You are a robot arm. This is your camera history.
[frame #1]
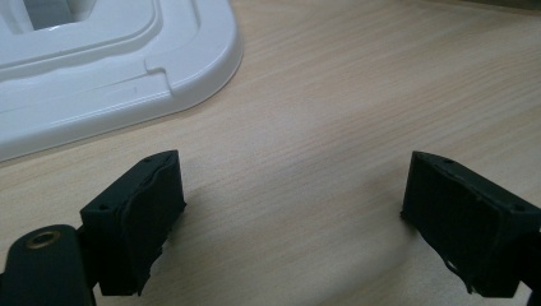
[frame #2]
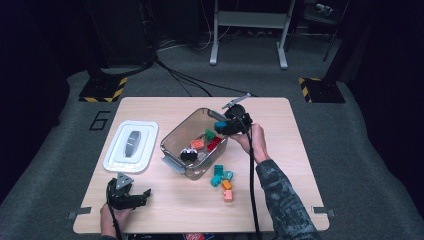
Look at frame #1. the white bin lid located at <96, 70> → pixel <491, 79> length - 189mm
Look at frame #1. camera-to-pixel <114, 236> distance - 61mm
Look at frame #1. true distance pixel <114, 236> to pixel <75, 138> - 76mm
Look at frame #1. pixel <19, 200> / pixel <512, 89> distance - 221mm
